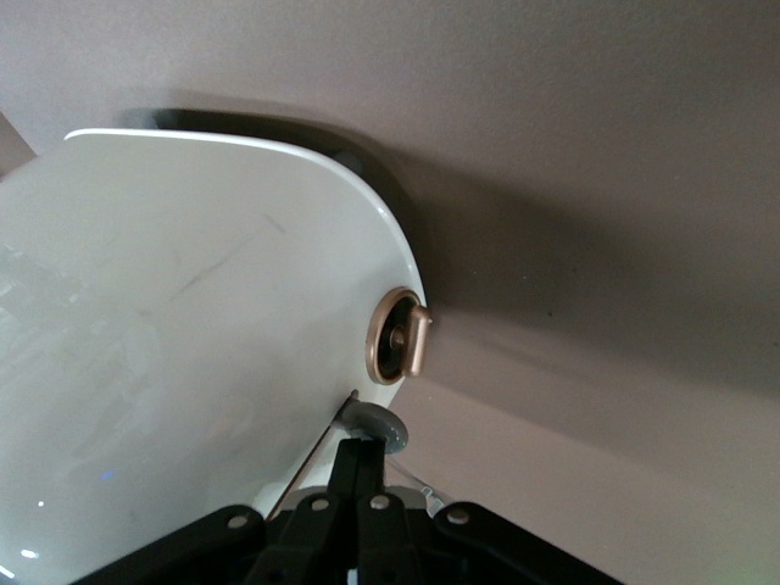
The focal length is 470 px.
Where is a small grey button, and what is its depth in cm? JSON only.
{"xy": [377, 423], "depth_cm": 15.7}
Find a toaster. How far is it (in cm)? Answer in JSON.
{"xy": [183, 365], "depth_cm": 13.0}
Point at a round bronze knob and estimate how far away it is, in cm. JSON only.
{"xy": [400, 338], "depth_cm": 19.0}
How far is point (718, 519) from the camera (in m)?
0.221
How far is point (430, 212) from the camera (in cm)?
19.4
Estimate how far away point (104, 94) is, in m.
0.284
